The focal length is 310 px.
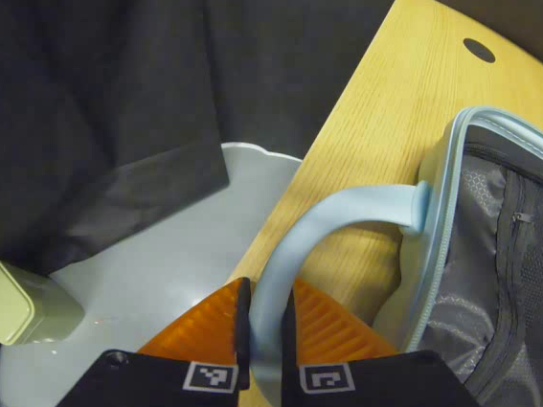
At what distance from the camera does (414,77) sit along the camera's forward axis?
266 millimetres

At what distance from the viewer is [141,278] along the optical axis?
706mm

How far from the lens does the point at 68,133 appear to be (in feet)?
1.392

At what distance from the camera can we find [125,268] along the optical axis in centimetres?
70.6

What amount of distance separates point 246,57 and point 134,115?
274 millimetres

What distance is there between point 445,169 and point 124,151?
0.592m

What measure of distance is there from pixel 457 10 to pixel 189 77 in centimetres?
52.6

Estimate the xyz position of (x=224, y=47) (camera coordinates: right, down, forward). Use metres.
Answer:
(-0.099, -0.362, 0.550)

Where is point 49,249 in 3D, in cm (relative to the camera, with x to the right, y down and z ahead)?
(-51.9, 14.8, 58.1)

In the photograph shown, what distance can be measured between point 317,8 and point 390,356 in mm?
574

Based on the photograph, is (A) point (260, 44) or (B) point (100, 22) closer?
(B) point (100, 22)

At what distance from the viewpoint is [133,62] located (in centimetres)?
42.4

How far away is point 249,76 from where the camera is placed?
63.0 cm

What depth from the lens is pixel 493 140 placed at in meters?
0.172

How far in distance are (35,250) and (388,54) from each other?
0.785 metres

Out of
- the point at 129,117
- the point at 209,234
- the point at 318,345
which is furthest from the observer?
the point at 209,234

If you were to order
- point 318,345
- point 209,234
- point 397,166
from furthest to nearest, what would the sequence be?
point 209,234 → point 397,166 → point 318,345

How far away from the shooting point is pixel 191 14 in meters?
0.414

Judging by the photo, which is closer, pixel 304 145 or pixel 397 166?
pixel 397 166

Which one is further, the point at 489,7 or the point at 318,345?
the point at 489,7

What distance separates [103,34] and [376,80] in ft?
1.278

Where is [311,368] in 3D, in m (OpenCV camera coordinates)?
(0.011, 0.051, 0.071)

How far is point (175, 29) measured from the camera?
1.383 feet
